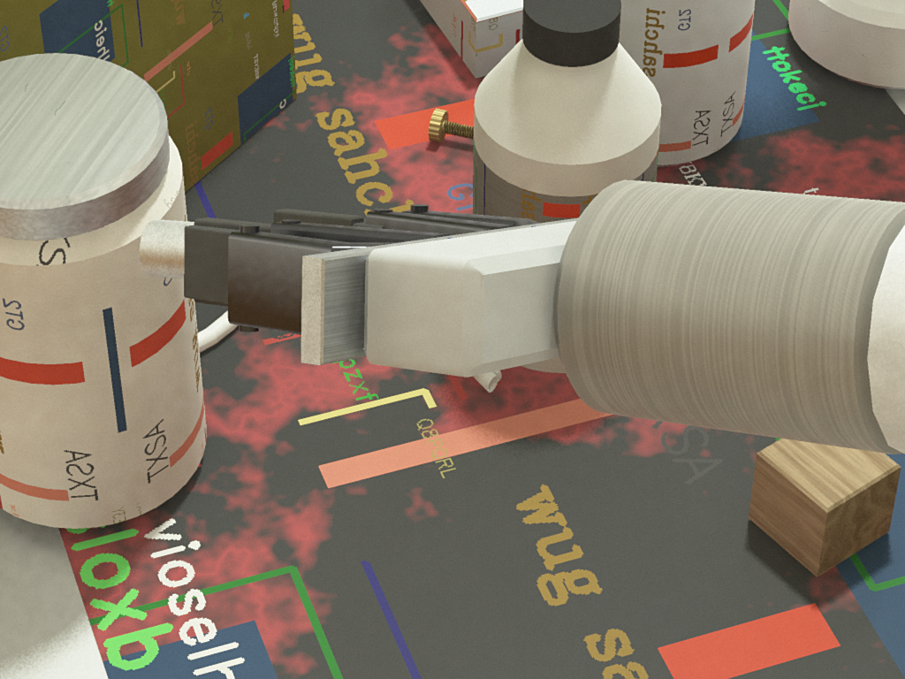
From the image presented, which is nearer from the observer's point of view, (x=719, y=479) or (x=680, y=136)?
(x=719, y=479)

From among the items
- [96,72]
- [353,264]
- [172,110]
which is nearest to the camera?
[353,264]

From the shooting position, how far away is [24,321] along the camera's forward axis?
0.715 m

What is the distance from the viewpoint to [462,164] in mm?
912

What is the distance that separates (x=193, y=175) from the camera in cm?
89.9

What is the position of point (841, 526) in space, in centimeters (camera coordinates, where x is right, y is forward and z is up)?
(11.8, 75.9, -5.7)

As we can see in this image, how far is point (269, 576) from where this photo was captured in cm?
76.9

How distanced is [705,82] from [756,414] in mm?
380

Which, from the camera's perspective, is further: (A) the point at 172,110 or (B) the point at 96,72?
(A) the point at 172,110

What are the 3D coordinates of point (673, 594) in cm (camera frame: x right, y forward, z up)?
(6.7, 76.4, -7.8)

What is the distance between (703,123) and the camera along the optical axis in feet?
2.934

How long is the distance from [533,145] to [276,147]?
171 millimetres

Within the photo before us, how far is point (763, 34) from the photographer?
969 millimetres

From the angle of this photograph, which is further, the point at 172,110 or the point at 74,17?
the point at 172,110

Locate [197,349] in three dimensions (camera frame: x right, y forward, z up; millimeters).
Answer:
(-79, 774, -3)

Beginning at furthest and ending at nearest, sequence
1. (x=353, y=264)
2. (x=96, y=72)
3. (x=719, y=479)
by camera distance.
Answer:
1. (x=719, y=479)
2. (x=96, y=72)
3. (x=353, y=264)

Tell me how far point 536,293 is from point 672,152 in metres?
0.377

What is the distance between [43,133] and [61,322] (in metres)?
0.054

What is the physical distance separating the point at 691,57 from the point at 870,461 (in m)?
0.178

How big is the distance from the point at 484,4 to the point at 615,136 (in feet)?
0.583

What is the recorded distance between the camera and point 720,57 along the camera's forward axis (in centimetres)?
87.7

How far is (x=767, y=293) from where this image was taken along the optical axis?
0.506 m

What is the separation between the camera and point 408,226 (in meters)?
0.602
